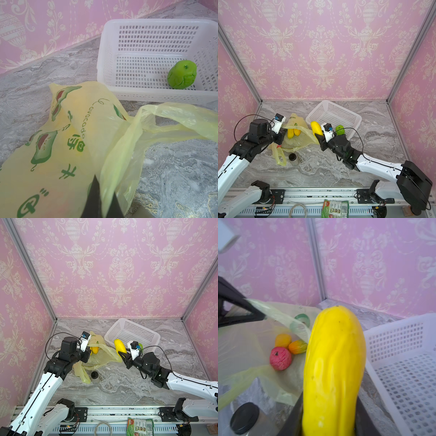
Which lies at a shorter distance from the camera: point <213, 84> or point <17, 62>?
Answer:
Point <213, 84>.
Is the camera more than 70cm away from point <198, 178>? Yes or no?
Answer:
No.
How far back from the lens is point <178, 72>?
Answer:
35.9cm.
